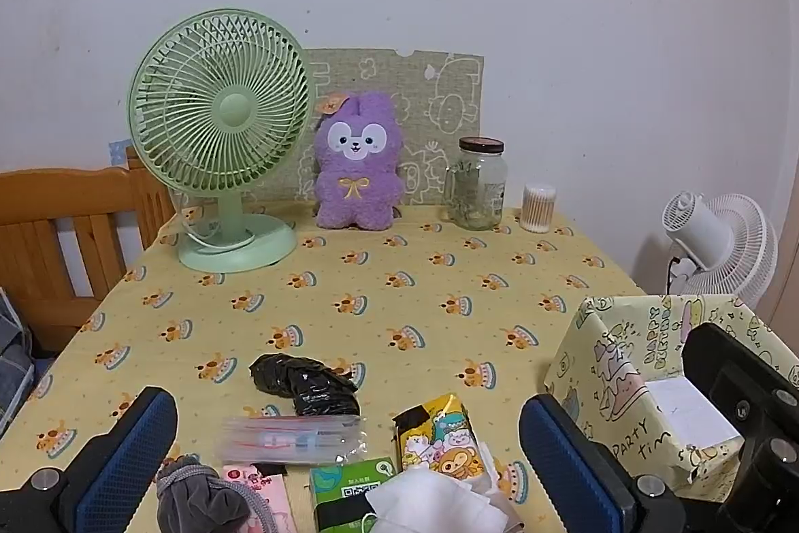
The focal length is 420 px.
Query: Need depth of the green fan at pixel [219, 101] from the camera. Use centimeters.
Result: About 39.0 cm
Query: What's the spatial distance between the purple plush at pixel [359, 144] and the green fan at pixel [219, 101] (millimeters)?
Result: About 269 mm
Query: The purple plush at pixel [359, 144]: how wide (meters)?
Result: About 0.122 m
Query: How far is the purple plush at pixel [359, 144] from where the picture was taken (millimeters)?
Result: About 613 mm
